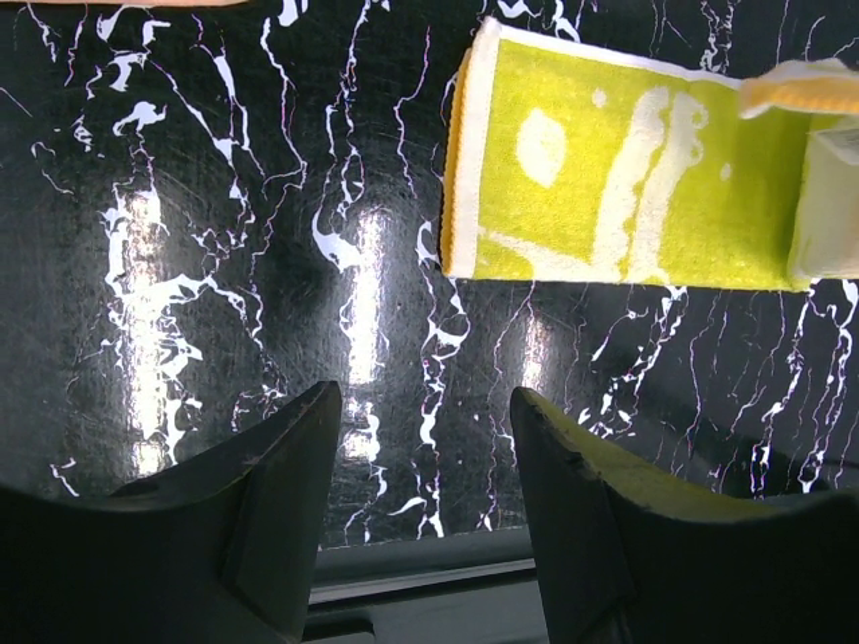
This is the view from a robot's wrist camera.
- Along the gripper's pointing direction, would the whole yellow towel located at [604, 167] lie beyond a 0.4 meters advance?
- No.
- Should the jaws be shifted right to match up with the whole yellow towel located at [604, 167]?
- Yes.
